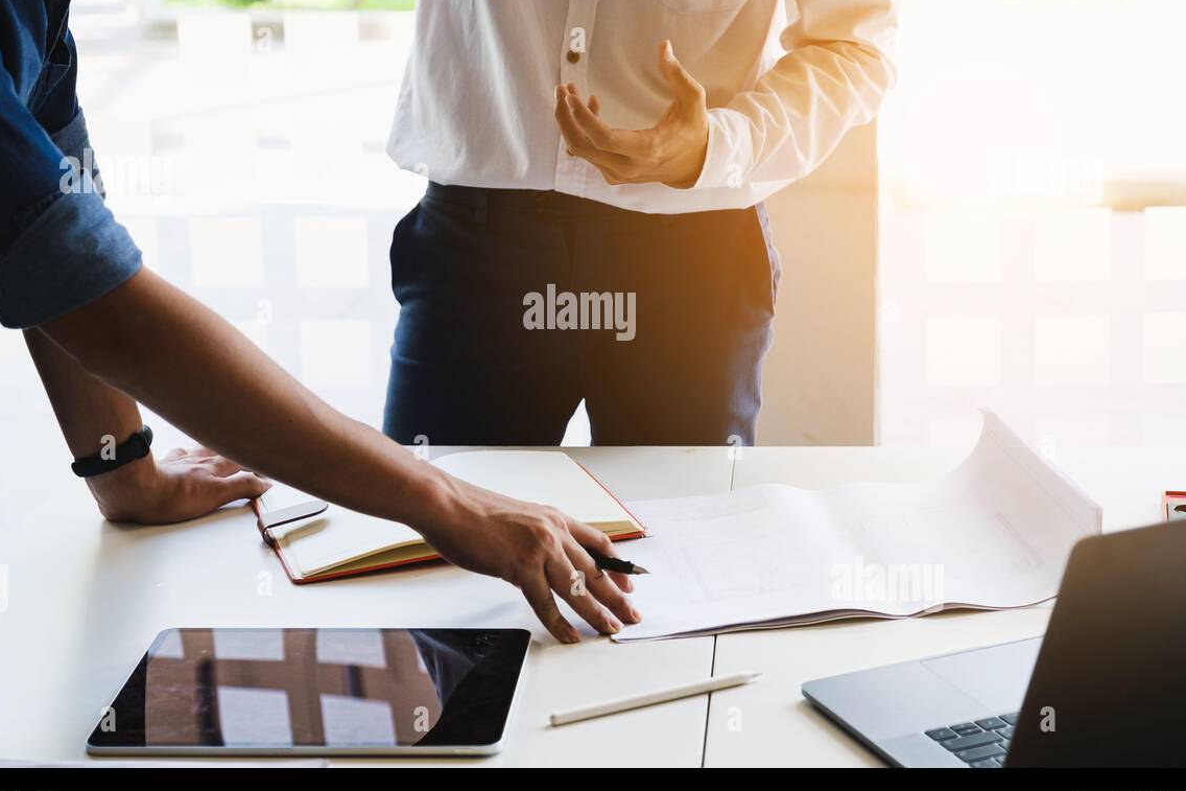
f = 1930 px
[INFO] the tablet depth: 1.2 m.
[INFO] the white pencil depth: 1.2 m.
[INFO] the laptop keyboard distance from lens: 1.2 m.
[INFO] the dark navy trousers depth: 1.8 m.
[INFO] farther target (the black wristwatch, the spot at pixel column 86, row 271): The black wristwatch.
